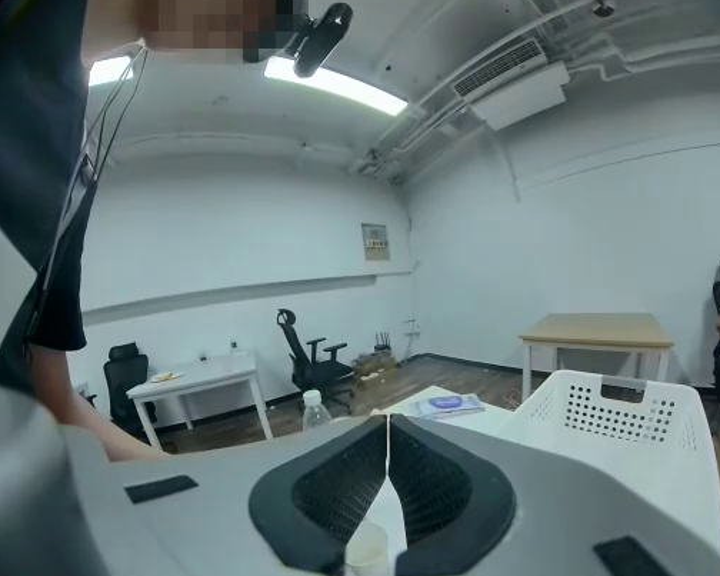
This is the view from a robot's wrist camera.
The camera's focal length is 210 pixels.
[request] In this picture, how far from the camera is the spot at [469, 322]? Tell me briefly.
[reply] Around 2.65 metres.
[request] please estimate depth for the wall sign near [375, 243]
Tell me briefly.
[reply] About 3.22 metres.
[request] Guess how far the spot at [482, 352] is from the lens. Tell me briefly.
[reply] Close to 2.49 metres.
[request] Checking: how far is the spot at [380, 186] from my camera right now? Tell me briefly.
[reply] Roughly 3.37 metres from the viewpoint.
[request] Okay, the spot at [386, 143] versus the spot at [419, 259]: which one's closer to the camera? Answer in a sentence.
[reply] The closer one is the spot at [386, 143].
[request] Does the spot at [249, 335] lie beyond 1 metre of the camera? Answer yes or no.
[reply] yes
